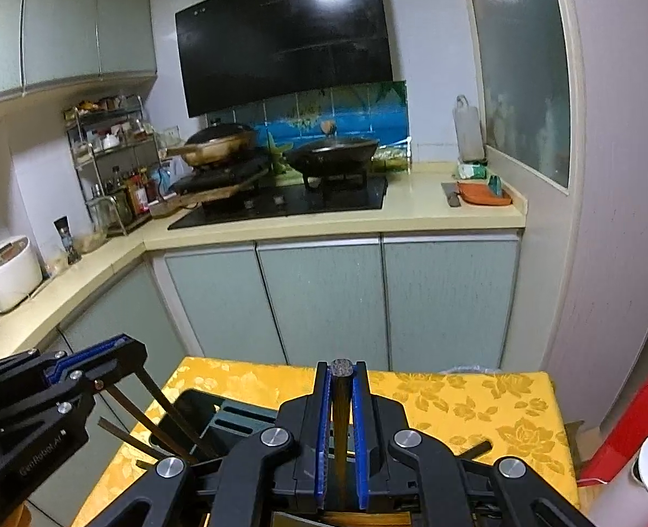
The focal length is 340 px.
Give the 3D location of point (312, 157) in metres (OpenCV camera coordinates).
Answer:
(-0.037, -0.309, 0.941)

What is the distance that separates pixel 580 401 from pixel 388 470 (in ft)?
3.106

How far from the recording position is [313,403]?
0.092 m

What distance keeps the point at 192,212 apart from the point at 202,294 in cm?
33.3

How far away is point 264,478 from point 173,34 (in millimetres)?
1764

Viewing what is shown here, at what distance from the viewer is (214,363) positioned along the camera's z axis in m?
0.587

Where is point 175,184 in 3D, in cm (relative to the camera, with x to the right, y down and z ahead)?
(-53.2, -29.0, 109.8)

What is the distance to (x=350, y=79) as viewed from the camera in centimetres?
108.3

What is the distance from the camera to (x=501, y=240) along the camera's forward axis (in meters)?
0.799

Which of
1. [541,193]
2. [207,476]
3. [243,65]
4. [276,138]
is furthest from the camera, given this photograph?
[276,138]

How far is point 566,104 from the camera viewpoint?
1.461 feet

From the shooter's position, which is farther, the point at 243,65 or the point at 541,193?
the point at 243,65

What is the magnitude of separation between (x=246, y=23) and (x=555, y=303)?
1.362m

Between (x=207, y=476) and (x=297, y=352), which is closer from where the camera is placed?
(x=207, y=476)

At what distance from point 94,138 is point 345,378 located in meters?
1.420

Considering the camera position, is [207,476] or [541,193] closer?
[207,476]

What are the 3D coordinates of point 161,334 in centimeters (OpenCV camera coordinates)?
(-61.3, 25.1, 113.1)

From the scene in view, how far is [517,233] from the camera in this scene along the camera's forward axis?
2.563 ft

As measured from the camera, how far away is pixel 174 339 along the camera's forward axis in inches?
47.63

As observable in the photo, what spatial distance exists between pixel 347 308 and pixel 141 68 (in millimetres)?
1407

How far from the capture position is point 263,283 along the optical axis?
3.364ft

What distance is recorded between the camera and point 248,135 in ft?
3.684

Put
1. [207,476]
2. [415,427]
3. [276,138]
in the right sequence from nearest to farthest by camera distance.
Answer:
1. [207,476]
2. [415,427]
3. [276,138]
